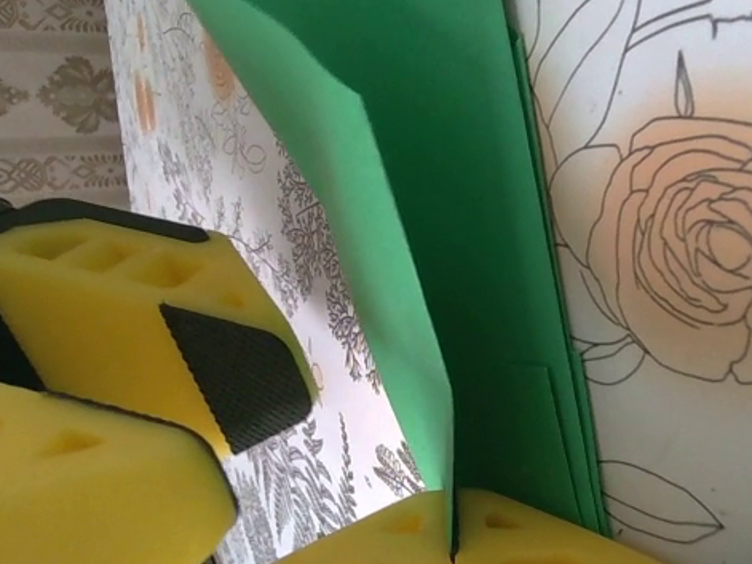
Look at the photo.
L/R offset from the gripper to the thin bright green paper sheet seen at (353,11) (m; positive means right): -0.015
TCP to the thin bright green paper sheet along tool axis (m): 0.032
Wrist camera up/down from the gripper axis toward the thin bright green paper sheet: up
